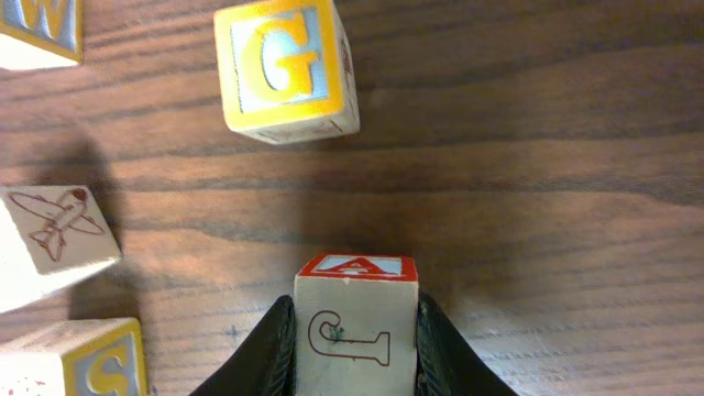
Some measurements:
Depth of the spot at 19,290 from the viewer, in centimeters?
9.4 cm
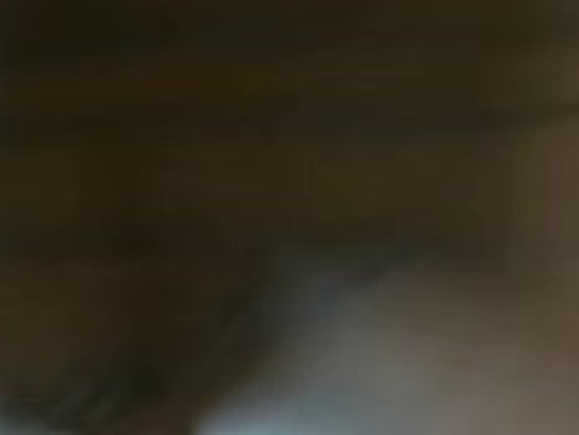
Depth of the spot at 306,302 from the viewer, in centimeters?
10.4 cm
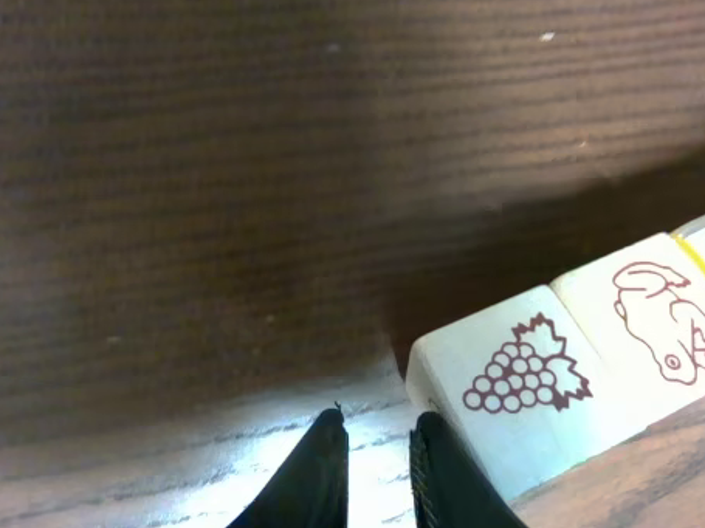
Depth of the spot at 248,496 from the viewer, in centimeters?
11.5 cm
